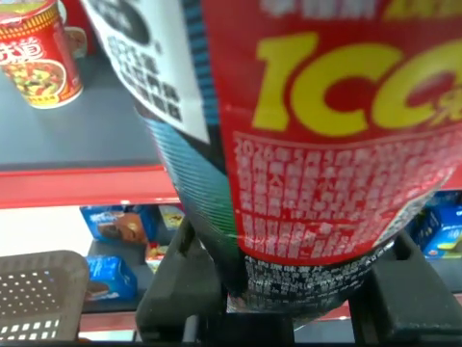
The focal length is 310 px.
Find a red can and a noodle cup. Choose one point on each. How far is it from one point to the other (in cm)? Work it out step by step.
Red can: at (334, 125), depth ≈ 3.5 cm
Noodle cup: at (31, 53), depth ≈ 29.3 cm
Difference across the image ≈ 24.7 cm
Depth difference = 29.3 − 3.5 = 25.8 cm
Distance = √(difference across the image² + depth difference²) = √(24.7² + 25.8²) = 35.7 cm
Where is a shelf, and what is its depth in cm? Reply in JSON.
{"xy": [92, 135], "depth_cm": 30.0}
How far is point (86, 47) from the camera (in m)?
0.40
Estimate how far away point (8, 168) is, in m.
0.28
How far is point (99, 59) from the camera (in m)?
0.40
